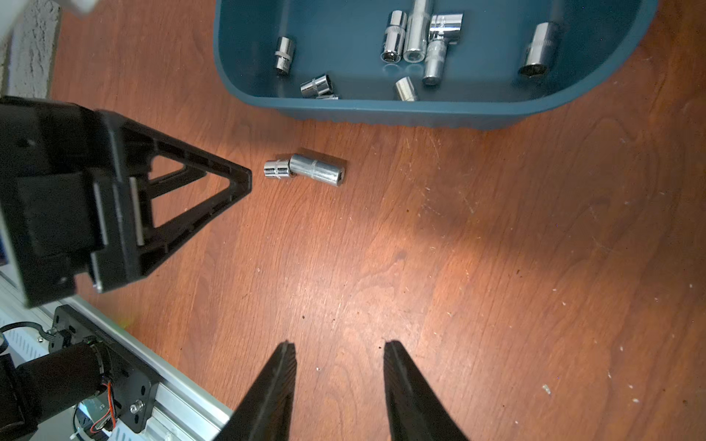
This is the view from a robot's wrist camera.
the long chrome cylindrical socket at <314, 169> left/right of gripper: left
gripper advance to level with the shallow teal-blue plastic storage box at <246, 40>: 17.9 centimeters
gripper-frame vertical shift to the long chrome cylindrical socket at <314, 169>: up: 2.8 centimeters
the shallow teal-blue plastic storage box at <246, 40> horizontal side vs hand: left
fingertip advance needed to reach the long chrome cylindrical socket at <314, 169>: 14.4 centimeters
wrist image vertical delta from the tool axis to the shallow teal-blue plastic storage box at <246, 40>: up: 11.9 centimeters
